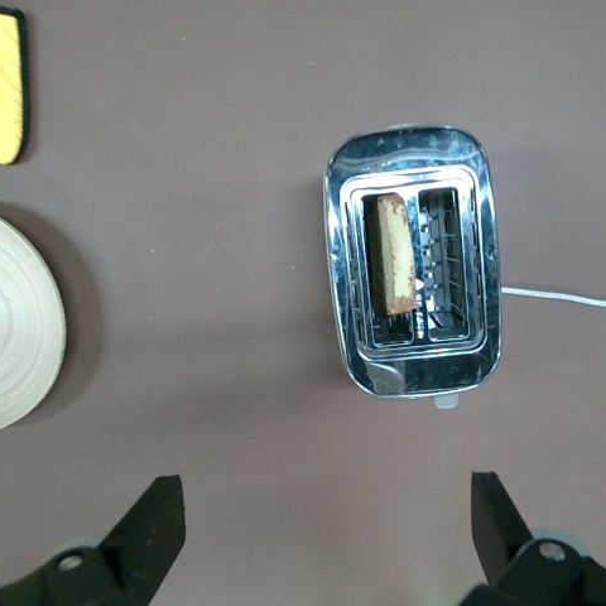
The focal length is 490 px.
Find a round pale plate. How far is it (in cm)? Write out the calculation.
Pixel: (8, 306)
Edge pixels: (9, 225), (9, 423)
Span in pixels = 423 - 225 = 198 px
Physical span ~ 25.7 cm
Depth = focal length * physical span / span in pixels = 490 * 25.7 / 198 = 63.6 cm
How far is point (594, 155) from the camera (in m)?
0.599
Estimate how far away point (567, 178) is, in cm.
60.4
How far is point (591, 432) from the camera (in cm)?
64.9
